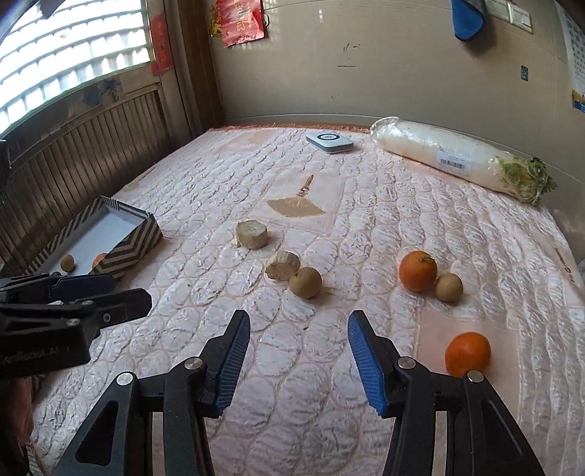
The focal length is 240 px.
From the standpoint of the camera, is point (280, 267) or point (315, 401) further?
point (280, 267)

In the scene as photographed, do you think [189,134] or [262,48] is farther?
[189,134]

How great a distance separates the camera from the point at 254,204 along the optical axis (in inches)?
11.97

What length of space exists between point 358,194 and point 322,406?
24.4 centimetres

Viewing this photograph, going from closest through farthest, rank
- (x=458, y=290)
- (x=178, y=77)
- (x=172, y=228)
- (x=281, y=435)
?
(x=281, y=435)
(x=458, y=290)
(x=172, y=228)
(x=178, y=77)

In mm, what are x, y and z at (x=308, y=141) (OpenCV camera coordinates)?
(31, -190, 449)

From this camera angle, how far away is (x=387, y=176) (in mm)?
326

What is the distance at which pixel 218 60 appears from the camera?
66.7 cm

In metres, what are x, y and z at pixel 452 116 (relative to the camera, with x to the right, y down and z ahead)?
(0.468, -0.372, 0.534)

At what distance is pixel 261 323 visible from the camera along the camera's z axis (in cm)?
17.5

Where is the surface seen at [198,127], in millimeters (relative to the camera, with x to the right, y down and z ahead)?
(-331, -396, 751)

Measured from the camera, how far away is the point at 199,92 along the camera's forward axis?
689 millimetres

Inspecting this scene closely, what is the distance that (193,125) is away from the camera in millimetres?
740

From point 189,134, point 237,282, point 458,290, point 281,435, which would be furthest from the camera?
point 189,134

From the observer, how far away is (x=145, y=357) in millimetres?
155

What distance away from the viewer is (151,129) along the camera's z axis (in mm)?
594

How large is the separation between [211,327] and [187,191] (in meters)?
0.256

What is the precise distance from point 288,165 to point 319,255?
21.0 centimetres

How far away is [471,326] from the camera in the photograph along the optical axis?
5.64 inches

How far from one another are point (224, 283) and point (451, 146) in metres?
0.363

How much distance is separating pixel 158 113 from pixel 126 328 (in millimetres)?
689

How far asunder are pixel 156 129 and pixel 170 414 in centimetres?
79.1

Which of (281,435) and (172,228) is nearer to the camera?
(281,435)
